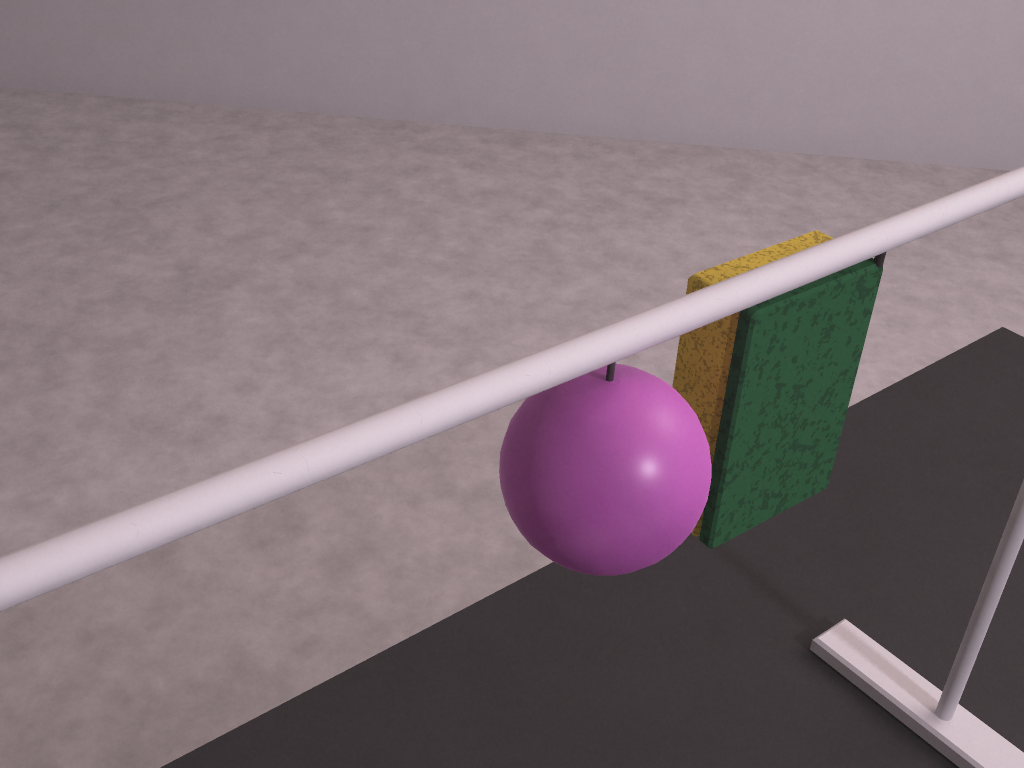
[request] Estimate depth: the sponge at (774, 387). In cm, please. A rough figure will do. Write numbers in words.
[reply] thirty-five centimetres
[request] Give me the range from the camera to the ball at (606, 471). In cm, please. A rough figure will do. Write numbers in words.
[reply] twenty-eight centimetres
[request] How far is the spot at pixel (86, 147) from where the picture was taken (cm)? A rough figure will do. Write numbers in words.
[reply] two hundred seventy-four centimetres
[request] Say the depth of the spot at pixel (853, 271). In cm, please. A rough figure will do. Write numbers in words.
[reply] thirty-four centimetres
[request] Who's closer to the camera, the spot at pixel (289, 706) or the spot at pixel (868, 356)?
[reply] the spot at pixel (289, 706)
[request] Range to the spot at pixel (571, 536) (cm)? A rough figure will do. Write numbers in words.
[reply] twenty-nine centimetres
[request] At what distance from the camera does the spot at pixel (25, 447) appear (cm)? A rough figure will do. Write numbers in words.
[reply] one hundred seventy-eight centimetres
